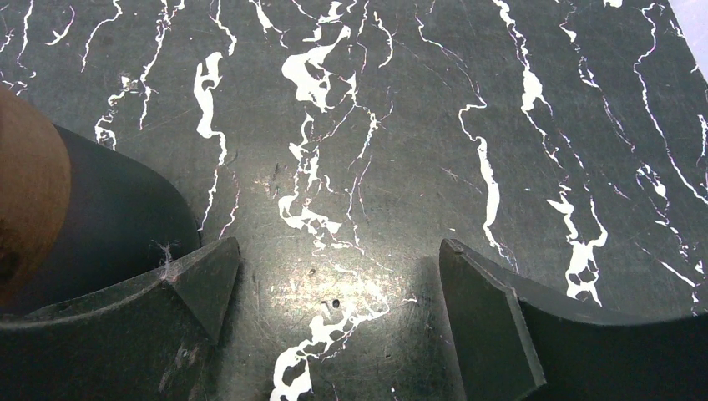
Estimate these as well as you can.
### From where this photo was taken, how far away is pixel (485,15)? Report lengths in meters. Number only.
0.220

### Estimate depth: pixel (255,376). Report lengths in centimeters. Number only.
14.6

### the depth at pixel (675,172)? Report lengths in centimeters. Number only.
19.4

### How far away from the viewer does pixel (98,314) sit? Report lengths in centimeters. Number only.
7.1

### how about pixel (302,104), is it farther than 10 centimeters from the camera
yes

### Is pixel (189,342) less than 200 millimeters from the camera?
yes

